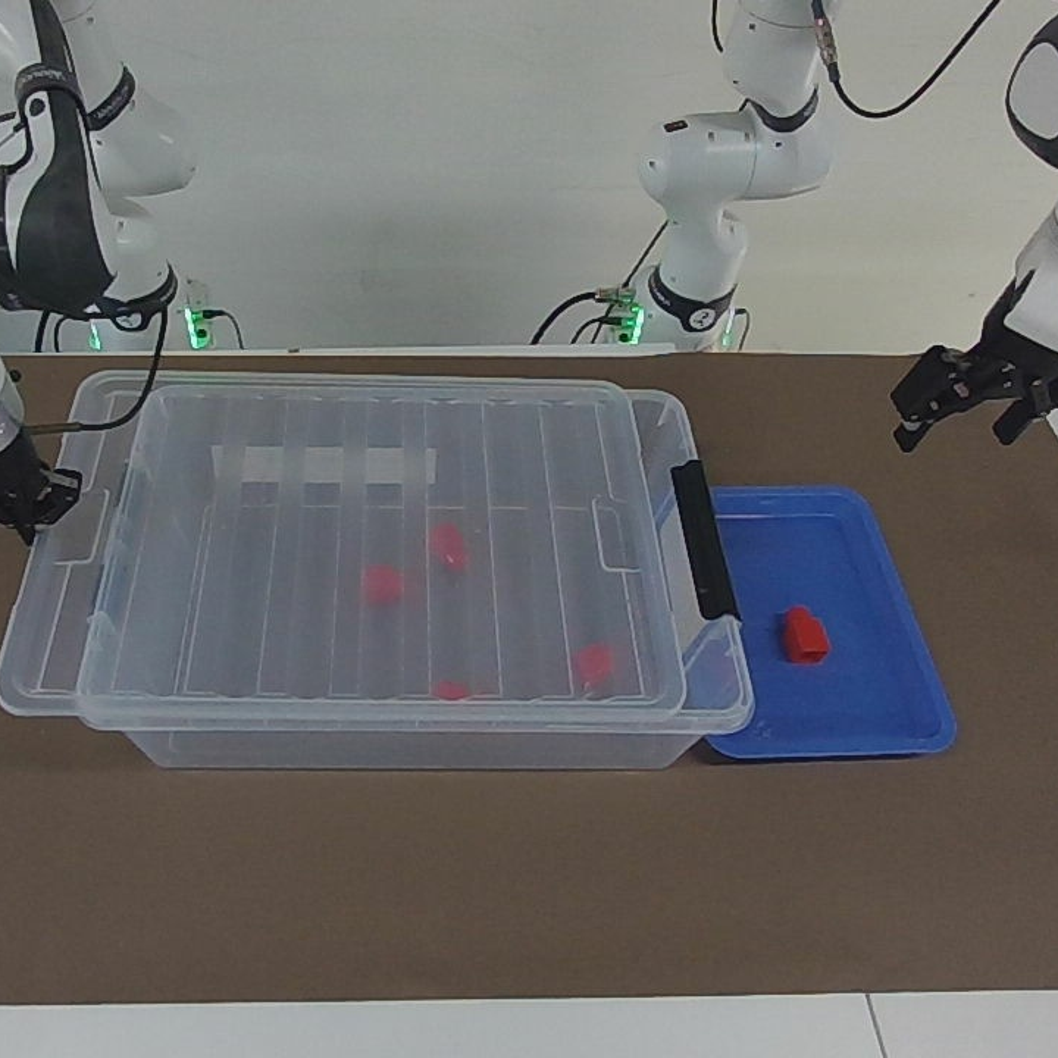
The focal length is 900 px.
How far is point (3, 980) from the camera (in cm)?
78.7
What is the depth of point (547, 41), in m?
1.53
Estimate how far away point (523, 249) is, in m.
1.86
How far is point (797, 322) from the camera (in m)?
2.05
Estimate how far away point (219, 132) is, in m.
1.63
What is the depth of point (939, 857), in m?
0.86
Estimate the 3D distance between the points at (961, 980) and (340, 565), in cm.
66.8
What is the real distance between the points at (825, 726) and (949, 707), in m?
0.13
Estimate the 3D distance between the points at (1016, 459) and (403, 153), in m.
1.13
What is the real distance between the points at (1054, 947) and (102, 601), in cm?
91.9
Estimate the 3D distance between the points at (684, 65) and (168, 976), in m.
1.58
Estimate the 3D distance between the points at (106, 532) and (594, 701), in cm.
47.3
